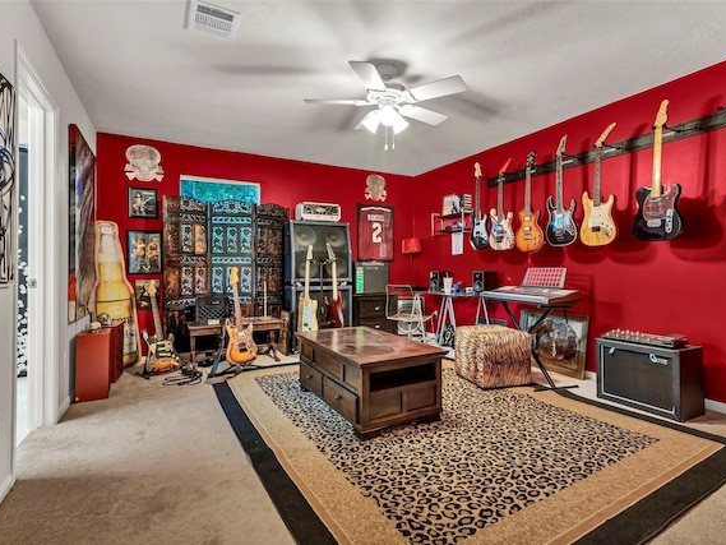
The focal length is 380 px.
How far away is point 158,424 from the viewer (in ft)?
8.77

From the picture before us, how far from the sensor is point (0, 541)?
5.04 feet

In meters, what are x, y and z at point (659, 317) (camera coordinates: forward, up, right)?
(3.19, -0.39, 2.56)

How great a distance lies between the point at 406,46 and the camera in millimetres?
2641

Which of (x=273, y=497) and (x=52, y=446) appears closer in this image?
(x=273, y=497)

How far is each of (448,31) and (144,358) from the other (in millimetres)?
4452

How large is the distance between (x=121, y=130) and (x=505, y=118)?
13.9 ft

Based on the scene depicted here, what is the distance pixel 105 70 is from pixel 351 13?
2082 millimetres

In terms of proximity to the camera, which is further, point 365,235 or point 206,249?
point 365,235

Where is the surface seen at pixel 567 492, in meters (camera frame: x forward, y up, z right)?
(1.78, -1.05, 0.98)

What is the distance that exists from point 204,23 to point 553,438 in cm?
339

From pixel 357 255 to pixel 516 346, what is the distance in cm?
304

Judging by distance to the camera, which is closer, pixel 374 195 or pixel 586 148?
pixel 586 148

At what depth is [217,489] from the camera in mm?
1868

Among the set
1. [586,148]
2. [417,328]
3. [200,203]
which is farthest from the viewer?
[417,328]

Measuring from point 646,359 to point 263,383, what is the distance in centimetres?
318

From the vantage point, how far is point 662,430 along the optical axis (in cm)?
245

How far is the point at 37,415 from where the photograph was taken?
262 centimetres

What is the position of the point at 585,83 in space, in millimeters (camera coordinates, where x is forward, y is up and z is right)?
(3126, 1591, 1872)

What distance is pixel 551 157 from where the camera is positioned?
4.07 m

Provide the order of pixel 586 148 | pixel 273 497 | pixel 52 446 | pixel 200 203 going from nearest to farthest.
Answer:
pixel 273 497
pixel 52 446
pixel 586 148
pixel 200 203

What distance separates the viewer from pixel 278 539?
1517 millimetres

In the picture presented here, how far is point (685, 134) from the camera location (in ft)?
9.76
